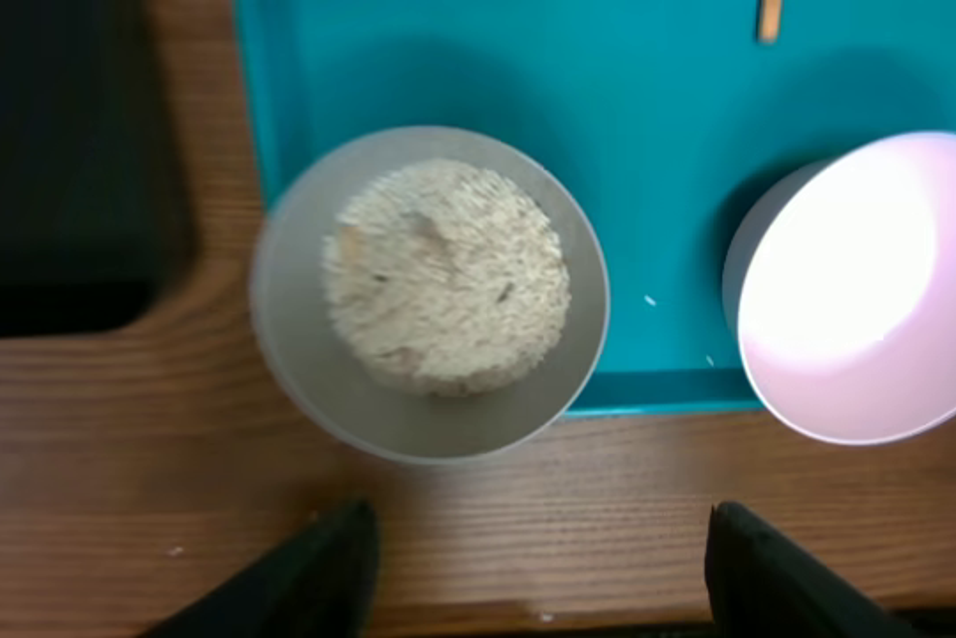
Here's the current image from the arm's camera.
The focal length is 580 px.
Need the left-right offset of the white bowl at (891,254) wrt the fingertips.
Answer: right by 149 millimetres
How far does the hand need to go straight ahead to be even with the white bowl at (891,254)?
Answer: 163 millimetres
